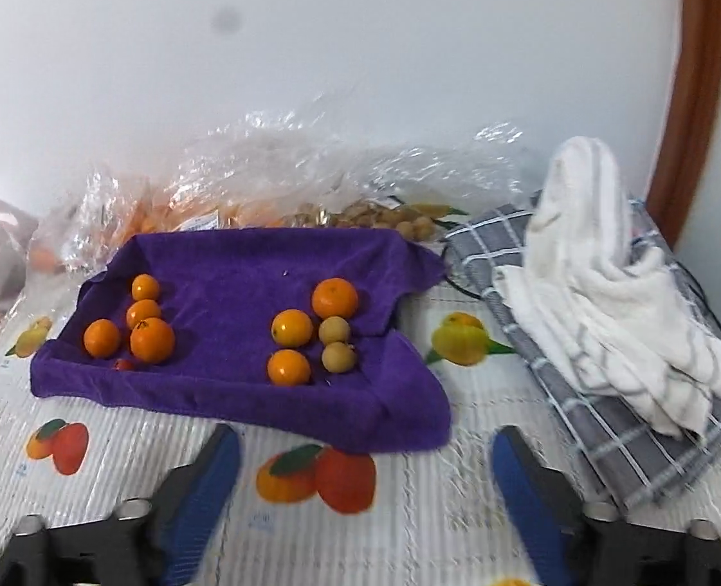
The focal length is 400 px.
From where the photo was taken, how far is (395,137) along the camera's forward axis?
1.494 feet

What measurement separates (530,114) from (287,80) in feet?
1.008

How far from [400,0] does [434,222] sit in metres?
0.278

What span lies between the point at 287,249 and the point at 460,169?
0.198m

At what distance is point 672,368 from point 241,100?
0.540 m

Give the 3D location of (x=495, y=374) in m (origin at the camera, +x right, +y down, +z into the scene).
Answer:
(0.111, 0.066, 0.306)

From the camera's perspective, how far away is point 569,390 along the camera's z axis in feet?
0.844

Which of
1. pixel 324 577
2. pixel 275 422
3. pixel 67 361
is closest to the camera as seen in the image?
pixel 324 577

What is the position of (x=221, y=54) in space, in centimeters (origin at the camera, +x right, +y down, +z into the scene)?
(-17.3, -30.1, 41.0)

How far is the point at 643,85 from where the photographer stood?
38.5 centimetres

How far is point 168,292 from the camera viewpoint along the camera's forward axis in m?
0.399

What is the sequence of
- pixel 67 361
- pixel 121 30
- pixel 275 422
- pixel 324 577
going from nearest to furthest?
1. pixel 324 577
2. pixel 275 422
3. pixel 67 361
4. pixel 121 30

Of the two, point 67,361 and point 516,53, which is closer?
point 67,361

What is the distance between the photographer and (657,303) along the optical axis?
235 mm

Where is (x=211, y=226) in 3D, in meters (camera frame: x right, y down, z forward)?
(-0.176, -0.082, 0.443)

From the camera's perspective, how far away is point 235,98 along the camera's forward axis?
44.7 centimetres

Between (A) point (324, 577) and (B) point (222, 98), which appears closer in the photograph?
(A) point (324, 577)

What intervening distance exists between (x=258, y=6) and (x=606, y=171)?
41.6 cm

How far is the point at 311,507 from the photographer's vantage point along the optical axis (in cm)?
23.0

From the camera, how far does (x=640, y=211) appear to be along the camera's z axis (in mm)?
352

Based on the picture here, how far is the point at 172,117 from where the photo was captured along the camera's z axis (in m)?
0.460

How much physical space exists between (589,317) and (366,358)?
18.1 centimetres

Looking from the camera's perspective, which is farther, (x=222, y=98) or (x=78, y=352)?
(x=222, y=98)
